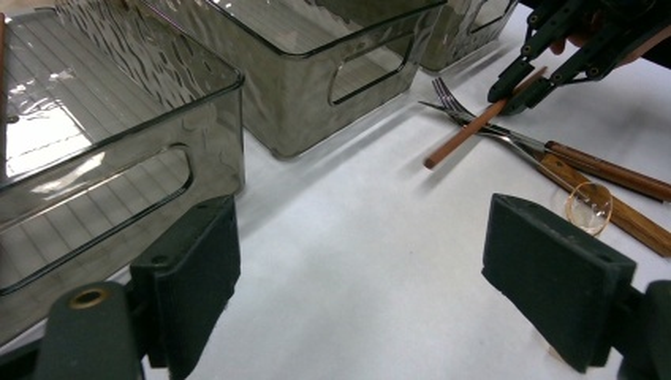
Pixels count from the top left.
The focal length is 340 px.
Question: Range to point 505,352? Round it. Write numbers in words.
Answer: Seventeen centimetres

Question: Does the camera see point 445,345 at a greater distance than point 276,211? (yes/no)
Answer: No

Question: Is point 548,181 nearer than 10 centimetres to the camera or not? (yes/no)
Answer: No

Question: Which of these two is further from the camera: point 182,311, point 341,255?
Answer: Point 341,255

Question: Quick one: depth of point 375,29? Round it. Write numbers in words.
Answer: Twenty centimetres

Question: Estimate the distance that separates point 341,255 and point 445,345. Round it. Write numbers in words.
Answer: Seven centimetres

Question: Please determine how far apart point 548,181 and point 182,311 are. Round it. Write numbers in words.
Answer: Twenty-seven centimetres

